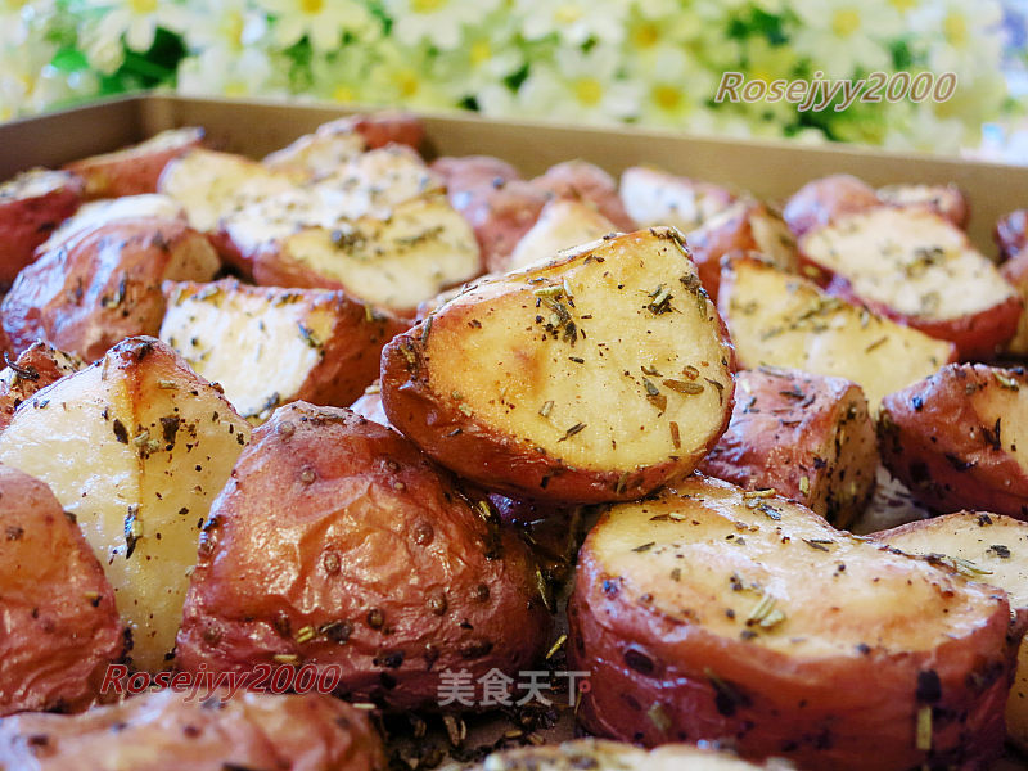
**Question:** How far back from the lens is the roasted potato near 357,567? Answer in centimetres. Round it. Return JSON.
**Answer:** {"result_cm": 17}

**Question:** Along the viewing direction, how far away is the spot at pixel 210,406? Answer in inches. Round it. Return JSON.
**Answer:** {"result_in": 8}

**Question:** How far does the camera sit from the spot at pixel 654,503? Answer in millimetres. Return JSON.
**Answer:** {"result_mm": 185}

